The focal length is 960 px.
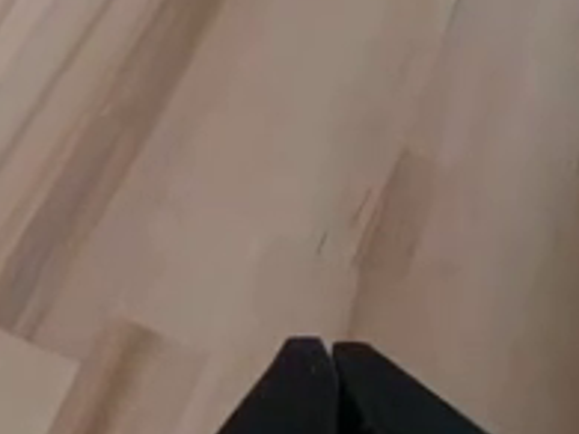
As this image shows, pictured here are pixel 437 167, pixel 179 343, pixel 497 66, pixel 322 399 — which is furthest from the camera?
pixel 497 66

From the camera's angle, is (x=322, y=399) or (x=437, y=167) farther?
(x=437, y=167)

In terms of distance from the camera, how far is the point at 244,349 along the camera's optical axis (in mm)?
407

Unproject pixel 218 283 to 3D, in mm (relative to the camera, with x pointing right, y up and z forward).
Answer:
(-31, -29, 419)

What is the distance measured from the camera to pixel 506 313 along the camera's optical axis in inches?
17.57

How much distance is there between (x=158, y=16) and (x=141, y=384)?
0.192 meters

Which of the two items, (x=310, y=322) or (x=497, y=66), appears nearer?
(x=310, y=322)

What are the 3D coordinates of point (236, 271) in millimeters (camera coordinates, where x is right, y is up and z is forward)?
(-24, -24, 423)

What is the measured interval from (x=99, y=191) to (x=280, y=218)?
8.3 centimetres

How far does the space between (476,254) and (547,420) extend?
0.271 ft

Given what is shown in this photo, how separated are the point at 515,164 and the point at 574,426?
13.4 centimetres

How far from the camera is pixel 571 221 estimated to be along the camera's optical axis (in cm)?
48.1

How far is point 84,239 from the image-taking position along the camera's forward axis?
1.357 ft

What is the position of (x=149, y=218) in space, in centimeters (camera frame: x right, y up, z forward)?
(-6.2, -0.1, 42.6)

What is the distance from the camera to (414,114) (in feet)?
1.604

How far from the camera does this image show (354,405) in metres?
0.087

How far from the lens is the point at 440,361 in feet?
1.399

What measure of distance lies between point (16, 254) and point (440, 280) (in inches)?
7.51

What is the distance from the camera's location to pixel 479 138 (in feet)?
1.613

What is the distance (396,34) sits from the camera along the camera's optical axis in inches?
20.14

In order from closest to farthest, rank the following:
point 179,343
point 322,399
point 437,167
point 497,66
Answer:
point 322,399 < point 179,343 < point 437,167 < point 497,66

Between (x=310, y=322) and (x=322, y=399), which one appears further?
(x=310, y=322)

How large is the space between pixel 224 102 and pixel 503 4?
180 mm
